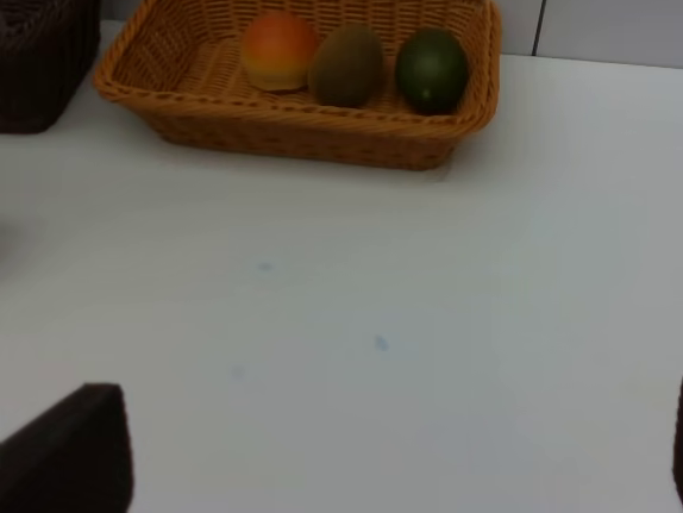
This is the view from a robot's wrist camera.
<question>What does the orange-red fruit at <279, 43> measure across?</question>
<answer>approximately 0.060 meters</answer>
